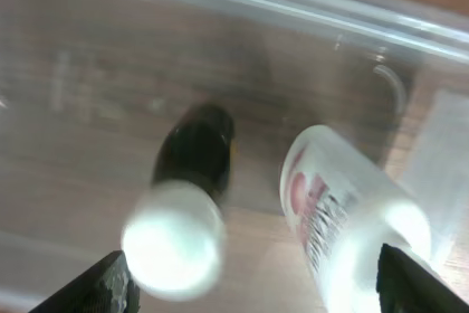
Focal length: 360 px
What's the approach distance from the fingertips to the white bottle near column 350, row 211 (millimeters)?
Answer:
35 mm
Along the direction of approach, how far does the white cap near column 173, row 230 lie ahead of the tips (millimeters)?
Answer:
14 mm
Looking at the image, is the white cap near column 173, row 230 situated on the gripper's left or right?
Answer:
left
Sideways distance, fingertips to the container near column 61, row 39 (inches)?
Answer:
left 4.0 in
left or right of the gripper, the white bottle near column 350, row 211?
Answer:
right
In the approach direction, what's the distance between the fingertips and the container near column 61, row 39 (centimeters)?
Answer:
13.7 cm
